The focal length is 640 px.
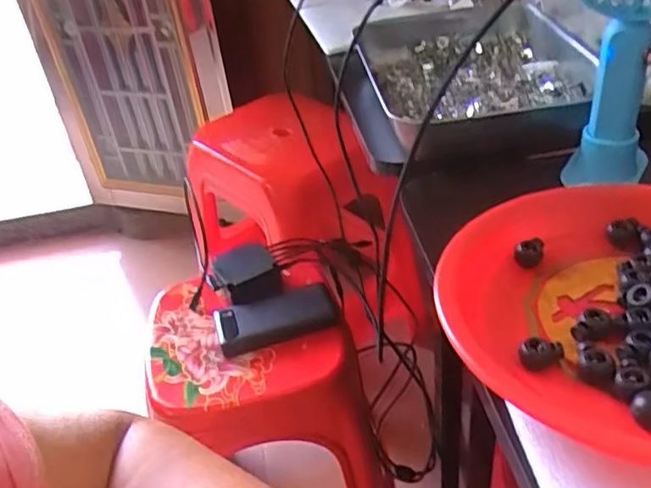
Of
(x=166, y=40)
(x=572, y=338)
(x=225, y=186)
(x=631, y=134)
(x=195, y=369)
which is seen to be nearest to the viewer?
(x=572, y=338)

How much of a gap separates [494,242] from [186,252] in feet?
4.363

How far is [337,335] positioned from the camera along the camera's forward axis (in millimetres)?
816

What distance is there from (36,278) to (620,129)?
1578 millimetres

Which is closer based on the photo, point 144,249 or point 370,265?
point 370,265

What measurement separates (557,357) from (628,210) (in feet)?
0.475

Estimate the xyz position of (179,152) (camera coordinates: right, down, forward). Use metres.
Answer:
(-0.341, -0.215, 1.487)

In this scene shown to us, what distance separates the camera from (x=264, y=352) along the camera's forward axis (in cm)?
79.7

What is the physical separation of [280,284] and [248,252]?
2.80 inches

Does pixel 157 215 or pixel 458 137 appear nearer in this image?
pixel 458 137

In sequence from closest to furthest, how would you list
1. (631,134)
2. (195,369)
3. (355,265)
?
(631,134)
(195,369)
(355,265)

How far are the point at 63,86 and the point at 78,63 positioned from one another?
88 millimetres

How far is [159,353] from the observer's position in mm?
812

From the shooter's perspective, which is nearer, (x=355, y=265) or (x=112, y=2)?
(x=355, y=265)

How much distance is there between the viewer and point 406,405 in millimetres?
1173

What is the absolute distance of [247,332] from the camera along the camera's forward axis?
806mm

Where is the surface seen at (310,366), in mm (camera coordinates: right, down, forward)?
(-18, 151, 787)

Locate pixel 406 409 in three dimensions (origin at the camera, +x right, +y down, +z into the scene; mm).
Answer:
(149, 305, 1175)

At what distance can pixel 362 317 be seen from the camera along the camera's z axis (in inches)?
42.23

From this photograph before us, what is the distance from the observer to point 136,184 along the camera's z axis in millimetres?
1546

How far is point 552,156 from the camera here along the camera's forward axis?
0.534 m

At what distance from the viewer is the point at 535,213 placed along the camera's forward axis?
436mm

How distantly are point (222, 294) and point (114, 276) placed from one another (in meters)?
0.934
